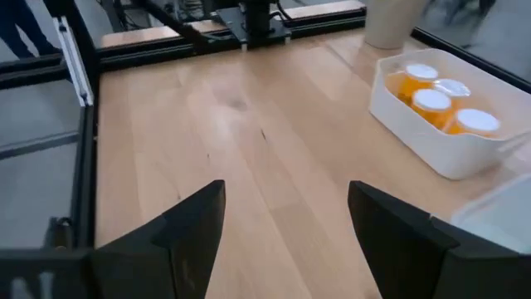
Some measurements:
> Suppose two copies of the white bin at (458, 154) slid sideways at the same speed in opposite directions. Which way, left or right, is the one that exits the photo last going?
left
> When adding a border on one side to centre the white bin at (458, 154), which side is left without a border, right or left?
left
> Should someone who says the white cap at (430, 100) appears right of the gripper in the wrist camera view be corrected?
no
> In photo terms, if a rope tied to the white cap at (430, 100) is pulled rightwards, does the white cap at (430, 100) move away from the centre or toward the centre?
away from the centre
